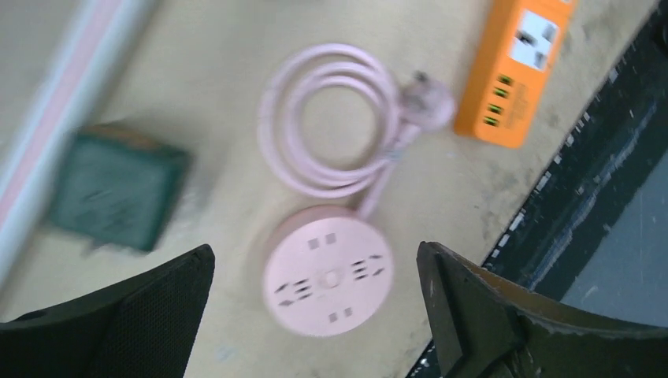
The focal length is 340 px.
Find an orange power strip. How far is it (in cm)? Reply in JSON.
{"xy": [527, 23], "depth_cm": 24.4}
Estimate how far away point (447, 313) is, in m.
0.112
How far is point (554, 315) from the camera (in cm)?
6.9
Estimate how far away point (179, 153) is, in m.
0.210
